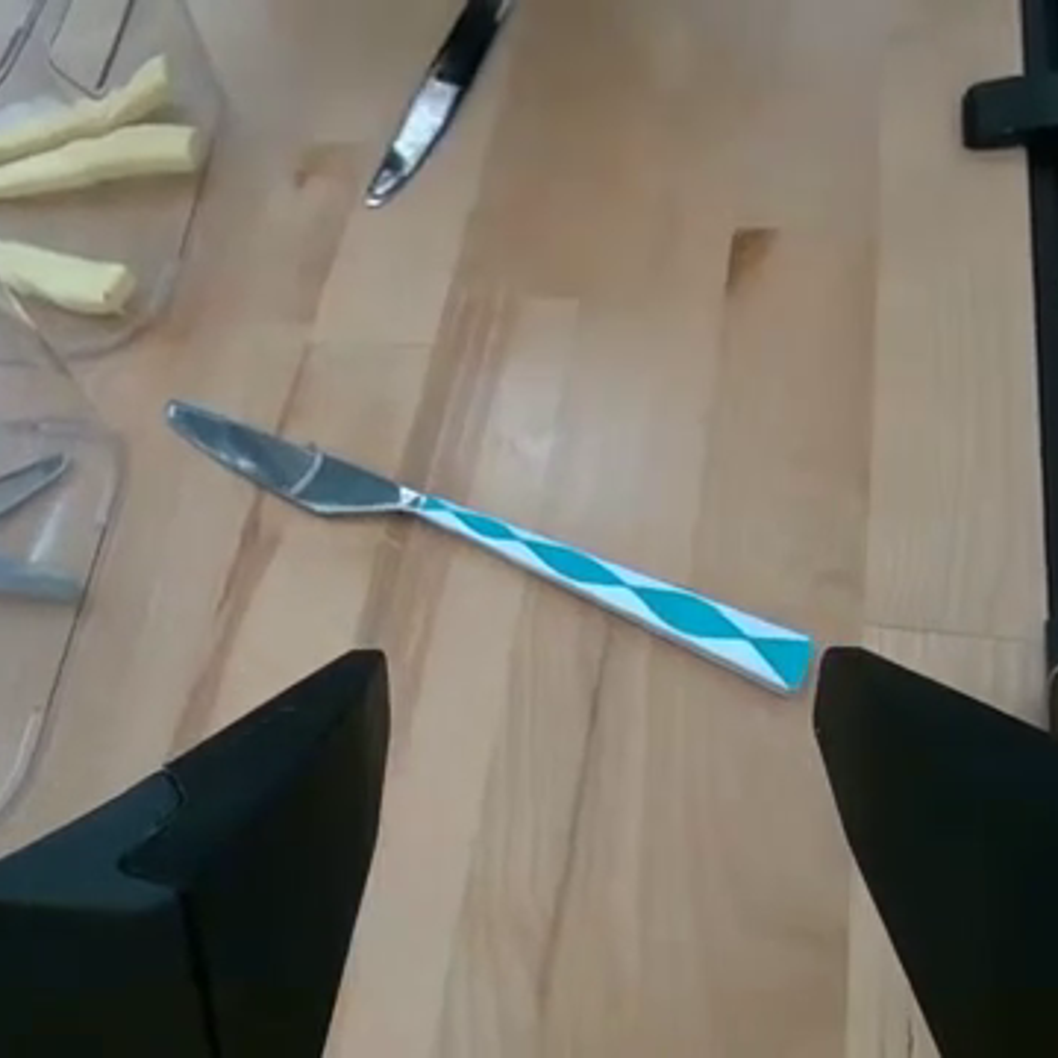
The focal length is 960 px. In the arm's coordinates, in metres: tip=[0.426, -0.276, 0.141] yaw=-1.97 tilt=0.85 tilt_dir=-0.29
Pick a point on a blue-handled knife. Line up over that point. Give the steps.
Blue-handled knife: at (504, 545)
Where the gripper would land: (629, 886)
Offset right in the picture ≈ -0.031 m
Offset up in the picture ≈ 0.093 m
Picture right, in the arm's axes = (cos(yaw), sin(yaw)) = (cos(-1.97), sin(-1.97)) = (-0.389, -0.921)
Picture up, in the arm's axes = (-sin(yaw), cos(yaw)) = (0.921, -0.389)
Move = offset right × picture right + offset up × picture up = -0.031 × (-0.389, -0.921) + 0.093 × (0.921, -0.389) = (0.098, -0.008) m
New position = tip + move = (0.426, -0.276) + (0.098, -0.008) = (0.524, -0.284) m
Distance to move = √(0.098² + (-0.008)²) = 0.098 m
Lined up before the move (within 0.02 m)? 0.098 ≥ 0.02, so no
